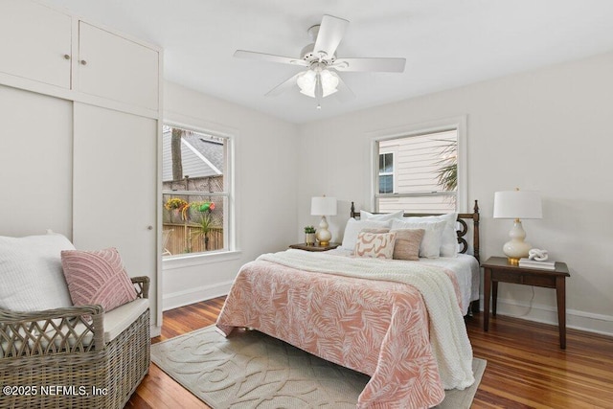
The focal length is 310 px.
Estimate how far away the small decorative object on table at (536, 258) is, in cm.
284.0
